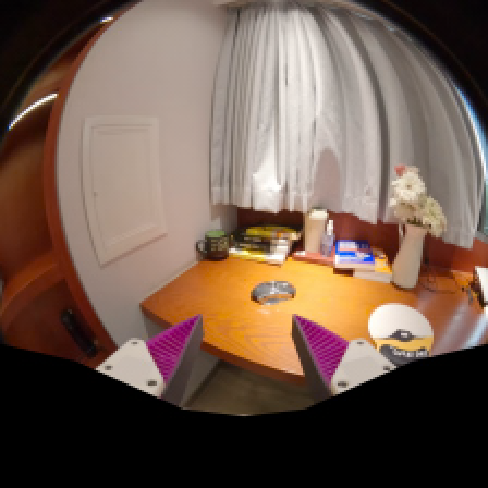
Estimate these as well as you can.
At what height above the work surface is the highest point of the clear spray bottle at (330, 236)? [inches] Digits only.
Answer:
5.6
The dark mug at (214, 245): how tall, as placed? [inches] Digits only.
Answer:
3.9
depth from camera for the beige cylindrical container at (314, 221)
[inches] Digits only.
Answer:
25.5
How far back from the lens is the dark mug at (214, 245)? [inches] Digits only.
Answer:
27.2
